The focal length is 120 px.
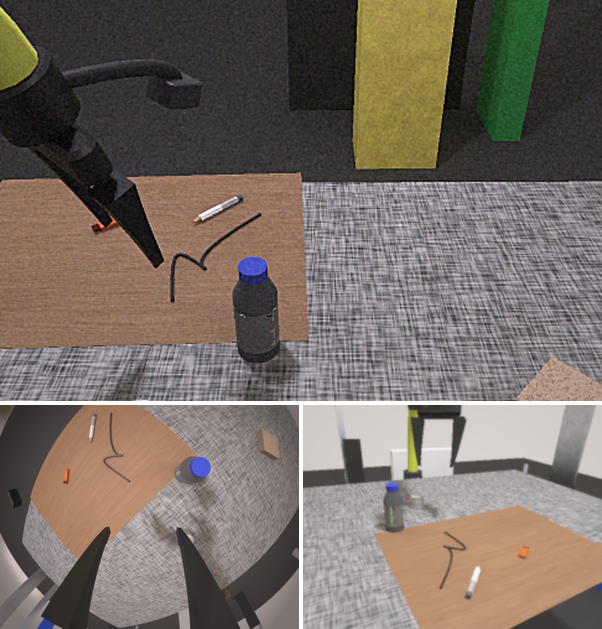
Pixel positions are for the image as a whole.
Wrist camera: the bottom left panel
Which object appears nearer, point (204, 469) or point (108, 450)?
point (204, 469)

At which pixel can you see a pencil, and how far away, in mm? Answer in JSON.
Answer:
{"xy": [92, 427], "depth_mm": 232}

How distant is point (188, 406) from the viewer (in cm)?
20.9

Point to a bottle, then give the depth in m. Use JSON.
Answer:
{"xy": [194, 468], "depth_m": 0.152}

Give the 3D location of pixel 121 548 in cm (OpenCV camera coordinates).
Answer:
(-8.2, 9.0, 33.3)

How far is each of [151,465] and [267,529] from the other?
458 mm

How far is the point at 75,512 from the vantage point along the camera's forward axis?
12.33 inches

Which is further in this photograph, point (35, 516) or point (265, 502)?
point (35, 516)

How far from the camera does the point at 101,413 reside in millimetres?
227

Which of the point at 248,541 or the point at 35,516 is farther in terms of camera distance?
the point at 35,516

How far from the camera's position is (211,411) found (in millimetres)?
206

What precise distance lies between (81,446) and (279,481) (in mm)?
661

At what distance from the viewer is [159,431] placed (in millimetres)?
239

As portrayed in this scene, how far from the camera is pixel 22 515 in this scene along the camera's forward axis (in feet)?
4.346

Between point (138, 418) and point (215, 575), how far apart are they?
53.4 cm

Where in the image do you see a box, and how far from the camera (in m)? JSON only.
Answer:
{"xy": [263, 447], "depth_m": 0.191}

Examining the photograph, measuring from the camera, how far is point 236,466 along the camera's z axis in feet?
0.801

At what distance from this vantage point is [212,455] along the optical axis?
245 mm

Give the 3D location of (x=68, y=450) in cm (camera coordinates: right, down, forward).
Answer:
(-24.2, -20.0, 26.1)

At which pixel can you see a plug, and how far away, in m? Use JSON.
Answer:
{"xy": [66, 476], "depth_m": 0.275}

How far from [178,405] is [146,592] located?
0.601m
